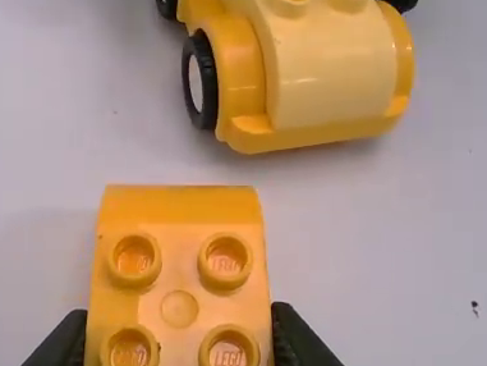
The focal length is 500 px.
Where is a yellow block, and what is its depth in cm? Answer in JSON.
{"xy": [179, 360], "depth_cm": 8.2}
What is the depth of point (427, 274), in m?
0.13
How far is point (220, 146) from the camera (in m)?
0.15
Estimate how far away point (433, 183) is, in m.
0.15
